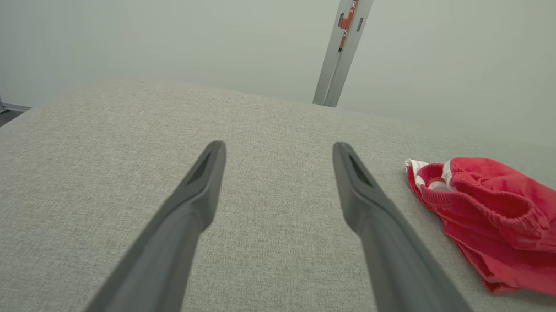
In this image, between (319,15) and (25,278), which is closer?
(25,278)

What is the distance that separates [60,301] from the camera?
0.555ft

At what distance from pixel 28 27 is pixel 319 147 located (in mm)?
858

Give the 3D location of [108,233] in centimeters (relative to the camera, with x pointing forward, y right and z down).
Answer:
(20.8, -13.2, 6.0)

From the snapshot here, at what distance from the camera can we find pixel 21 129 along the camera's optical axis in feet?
0.969

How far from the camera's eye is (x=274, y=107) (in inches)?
17.18

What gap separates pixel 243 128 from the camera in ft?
1.177

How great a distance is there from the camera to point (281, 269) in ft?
0.702

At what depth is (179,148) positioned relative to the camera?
300 millimetres

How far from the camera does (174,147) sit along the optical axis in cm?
30.1

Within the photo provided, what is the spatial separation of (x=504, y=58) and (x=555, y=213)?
72.1cm

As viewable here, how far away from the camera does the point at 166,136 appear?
1.029 ft

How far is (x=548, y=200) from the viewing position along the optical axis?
23.5 centimetres

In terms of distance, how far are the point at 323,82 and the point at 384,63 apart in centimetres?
17.5

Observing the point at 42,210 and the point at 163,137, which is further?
the point at 163,137

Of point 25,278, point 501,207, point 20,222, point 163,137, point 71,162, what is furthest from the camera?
point 163,137

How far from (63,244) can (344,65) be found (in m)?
0.726

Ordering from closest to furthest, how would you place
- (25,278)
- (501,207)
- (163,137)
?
1. (25,278)
2. (501,207)
3. (163,137)

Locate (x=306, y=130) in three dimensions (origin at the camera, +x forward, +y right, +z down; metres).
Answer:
(0.385, 0.041, -0.037)

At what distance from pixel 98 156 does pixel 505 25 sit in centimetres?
95.0

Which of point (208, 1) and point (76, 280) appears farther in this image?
point (208, 1)

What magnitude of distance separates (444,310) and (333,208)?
0.217 meters

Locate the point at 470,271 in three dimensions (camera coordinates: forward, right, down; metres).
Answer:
(0.244, 0.171, 0.102)
